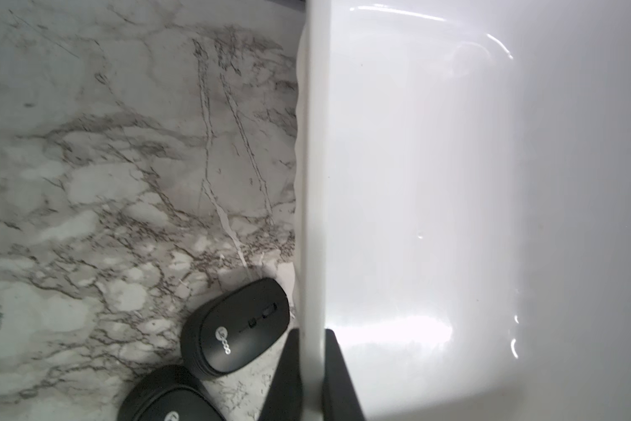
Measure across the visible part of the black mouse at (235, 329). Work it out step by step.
True size ~ 5.7 cm
Edge pixels: (218, 297), (251, 360)
Size in the image = sqrt((251 - 218)**2 + (360 - 297)**2) = 71 px
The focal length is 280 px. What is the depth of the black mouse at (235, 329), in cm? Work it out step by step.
Depth = focal length * true size / size in the image = 280 * 5.7 / 71 = 22.5 cm
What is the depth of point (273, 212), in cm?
30.0
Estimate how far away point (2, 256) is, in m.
0.207
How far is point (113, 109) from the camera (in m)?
0.259
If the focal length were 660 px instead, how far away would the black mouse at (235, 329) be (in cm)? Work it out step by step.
Depth = focal length * true size / size in the image = 660 * 5.7 / 71 = 53.0 cm
